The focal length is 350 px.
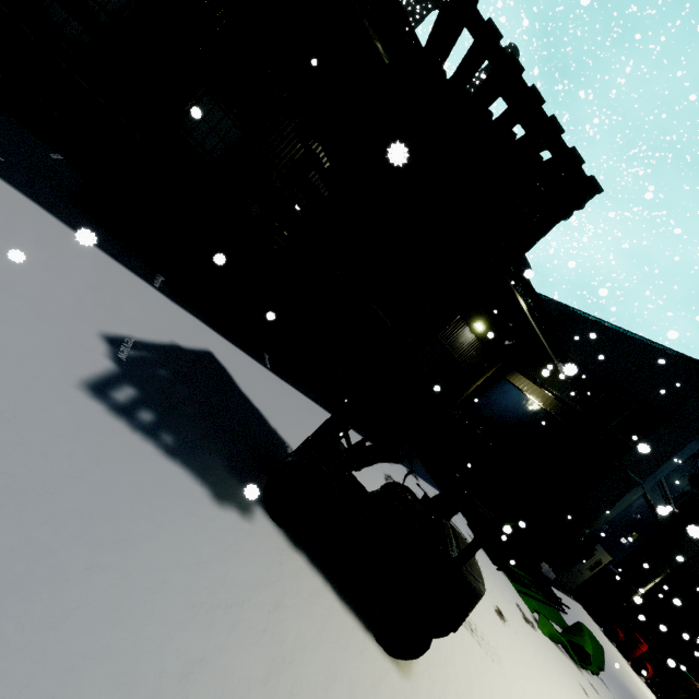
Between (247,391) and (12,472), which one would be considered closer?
(12,472)

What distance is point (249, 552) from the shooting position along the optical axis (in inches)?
124

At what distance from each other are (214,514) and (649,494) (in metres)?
17.4

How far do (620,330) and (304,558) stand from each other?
59.7ft

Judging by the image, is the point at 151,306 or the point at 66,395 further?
the point at 151,306

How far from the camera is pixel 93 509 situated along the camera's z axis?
7.77 feet

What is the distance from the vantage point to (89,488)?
2445 mm

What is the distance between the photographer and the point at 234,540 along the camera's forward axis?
10.2ft

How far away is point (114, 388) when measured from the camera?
3357mm

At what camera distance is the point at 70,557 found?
2049 millimetres

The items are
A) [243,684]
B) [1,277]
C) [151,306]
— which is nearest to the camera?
[243,684]

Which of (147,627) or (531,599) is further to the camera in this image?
(531,599)

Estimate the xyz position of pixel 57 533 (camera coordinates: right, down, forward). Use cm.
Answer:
(-175, 110, 210)

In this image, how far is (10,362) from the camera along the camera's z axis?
106 inches

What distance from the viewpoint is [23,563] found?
73.7 inches

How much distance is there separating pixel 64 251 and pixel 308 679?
5369mm

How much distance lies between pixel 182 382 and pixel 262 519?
192 cm

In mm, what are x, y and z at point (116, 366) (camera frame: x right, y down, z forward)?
(-2412, 175, 3615)

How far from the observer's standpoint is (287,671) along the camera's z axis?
2.57 meters

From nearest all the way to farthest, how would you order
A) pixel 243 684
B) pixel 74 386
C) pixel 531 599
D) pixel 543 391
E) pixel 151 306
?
pixel 243 684 → pixel 74 386 → pixel 151 306 → pixel 531 599 → pixel 543 391

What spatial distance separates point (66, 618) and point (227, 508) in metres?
1.55

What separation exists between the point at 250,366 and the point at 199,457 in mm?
3103

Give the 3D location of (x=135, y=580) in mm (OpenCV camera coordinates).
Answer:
(-1367, 1479, 2238)
